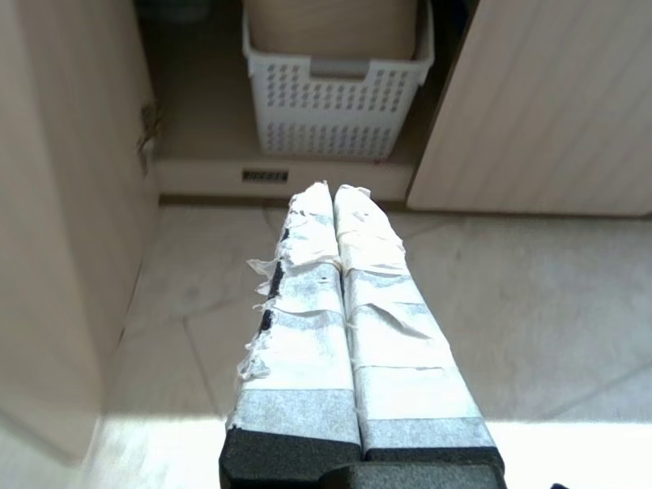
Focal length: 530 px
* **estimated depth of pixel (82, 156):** 54 cm
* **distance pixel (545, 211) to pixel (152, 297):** 66 cm
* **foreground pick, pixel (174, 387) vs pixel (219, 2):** pixel (174, 387)
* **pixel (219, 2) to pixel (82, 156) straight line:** 69 cm
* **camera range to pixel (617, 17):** 59 cm
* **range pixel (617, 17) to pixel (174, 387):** 71 cm
